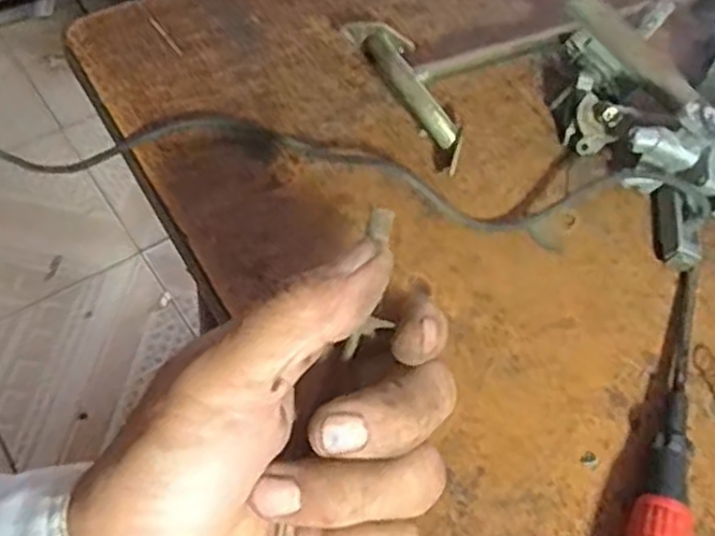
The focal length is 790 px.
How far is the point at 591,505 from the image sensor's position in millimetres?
301

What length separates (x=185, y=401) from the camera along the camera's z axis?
0.208m

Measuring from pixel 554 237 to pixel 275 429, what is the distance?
7.32 inches

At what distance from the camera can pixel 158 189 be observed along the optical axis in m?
0.347

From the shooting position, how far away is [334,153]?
366 mm

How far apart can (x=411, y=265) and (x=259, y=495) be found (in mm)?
144

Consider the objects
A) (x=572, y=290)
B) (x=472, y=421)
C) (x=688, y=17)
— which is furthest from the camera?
(x=688, y=17)

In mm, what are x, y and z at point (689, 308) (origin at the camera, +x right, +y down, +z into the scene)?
(141, 17, 347)

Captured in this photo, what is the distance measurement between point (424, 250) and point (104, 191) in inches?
40.87

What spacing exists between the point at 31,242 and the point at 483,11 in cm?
101.0

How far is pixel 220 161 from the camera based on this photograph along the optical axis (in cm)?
35.7

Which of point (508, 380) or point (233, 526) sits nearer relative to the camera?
point (233, 526)

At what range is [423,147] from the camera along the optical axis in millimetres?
374

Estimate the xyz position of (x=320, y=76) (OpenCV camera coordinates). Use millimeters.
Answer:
(-18, -95, 390)

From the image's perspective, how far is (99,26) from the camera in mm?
386

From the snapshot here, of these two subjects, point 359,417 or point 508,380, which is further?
point 508,380

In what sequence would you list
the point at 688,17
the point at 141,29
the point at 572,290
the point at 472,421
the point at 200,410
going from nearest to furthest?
the point at 200,410 → the point at 472,421 → the point at 572,290 → the point at 141,29 → the point at 688,17

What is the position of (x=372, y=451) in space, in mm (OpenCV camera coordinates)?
(4, 52, 225)

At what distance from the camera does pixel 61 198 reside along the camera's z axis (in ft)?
4.186

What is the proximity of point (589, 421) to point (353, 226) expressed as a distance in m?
0.126

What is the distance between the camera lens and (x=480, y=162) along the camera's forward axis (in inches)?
14.68

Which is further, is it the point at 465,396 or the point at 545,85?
the point at 545,85

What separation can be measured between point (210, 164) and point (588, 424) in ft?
0.638
